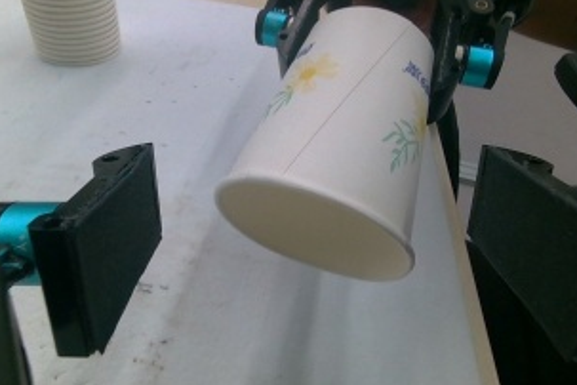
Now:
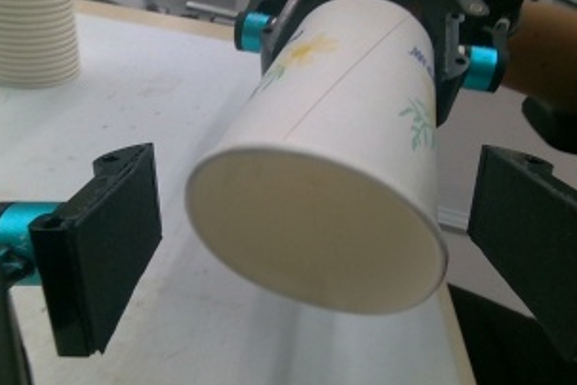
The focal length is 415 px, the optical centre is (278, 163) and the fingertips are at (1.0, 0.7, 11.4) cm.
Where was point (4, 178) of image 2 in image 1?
[68, 152]
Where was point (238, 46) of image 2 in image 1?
[259, 41]
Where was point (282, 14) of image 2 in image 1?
[297, 16]
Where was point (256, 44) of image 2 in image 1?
[273, 41]
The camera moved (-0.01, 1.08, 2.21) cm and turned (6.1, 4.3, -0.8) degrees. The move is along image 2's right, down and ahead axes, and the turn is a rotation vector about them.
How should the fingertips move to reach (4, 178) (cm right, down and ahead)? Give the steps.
In image 1: (68, 152)
Lens distortion: small, but there's too little parallax to triangulate reliably
Depth by eye ≈ 23.8 cm
Right of the camera ≈ -15.9 cm
Down from the camera ≈ 0.8 cm
Offset = (right, down, depth) − fingertips = (-15.9, 0.8, 23.8) − (1.0, 0.7, 11.4) = (-16.9, 0.1, 12.4) cm
Is that point where the fingertips would close? no
